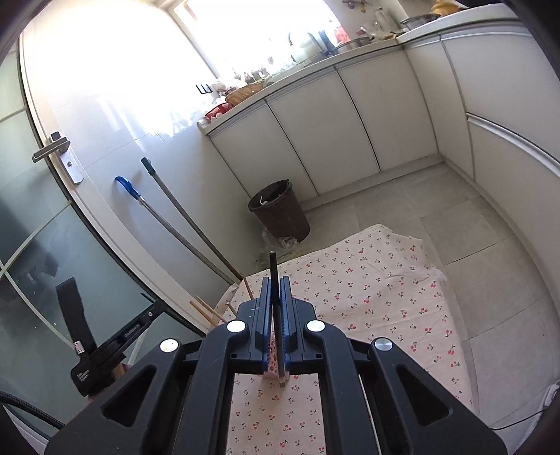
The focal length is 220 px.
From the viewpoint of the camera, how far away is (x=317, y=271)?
1.838ft

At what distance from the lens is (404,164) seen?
3.417 feet

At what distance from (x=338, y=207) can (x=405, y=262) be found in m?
0.843

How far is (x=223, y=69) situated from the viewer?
1.393 meters

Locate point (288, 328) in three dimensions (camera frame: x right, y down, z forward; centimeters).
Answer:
(0.5, 3.8, 7.8)

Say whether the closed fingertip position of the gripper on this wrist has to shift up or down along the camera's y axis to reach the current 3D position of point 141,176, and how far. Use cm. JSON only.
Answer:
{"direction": "up", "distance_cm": 24.2}

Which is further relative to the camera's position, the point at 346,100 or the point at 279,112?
the point at 279,112

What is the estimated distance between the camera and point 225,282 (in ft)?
2.977

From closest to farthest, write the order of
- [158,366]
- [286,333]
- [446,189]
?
[158,366]
[286,333]
[446,189]

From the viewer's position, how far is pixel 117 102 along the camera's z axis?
59.9 centimetres

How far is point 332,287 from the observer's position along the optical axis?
49.2 cm

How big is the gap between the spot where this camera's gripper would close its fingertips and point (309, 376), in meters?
0.337

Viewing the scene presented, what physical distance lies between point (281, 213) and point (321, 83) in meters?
0.695

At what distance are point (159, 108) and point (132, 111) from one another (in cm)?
18.7

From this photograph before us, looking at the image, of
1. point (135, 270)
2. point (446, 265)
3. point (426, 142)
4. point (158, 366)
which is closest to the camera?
point (158, 366)

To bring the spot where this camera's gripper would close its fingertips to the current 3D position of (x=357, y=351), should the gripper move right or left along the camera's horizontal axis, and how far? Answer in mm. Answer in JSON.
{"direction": "right", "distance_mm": 30}

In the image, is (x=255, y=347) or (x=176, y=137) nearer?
(x=255, y=347)

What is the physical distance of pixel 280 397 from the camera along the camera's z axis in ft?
1.104

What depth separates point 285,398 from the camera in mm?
331

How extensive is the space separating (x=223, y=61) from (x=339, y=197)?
57.83 inches

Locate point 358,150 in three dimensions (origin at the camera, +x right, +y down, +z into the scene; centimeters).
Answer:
(44.6, -43.8, 104.8)

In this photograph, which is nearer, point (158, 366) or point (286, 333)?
point (158, 366)

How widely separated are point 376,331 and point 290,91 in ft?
3.494

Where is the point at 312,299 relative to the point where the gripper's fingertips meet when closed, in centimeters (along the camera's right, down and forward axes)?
(8.6, 12.7, 36.9)

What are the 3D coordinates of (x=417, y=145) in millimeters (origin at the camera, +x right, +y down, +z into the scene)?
(786, -478, 948)

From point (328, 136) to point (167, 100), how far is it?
888mm

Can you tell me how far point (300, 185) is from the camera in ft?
4.091
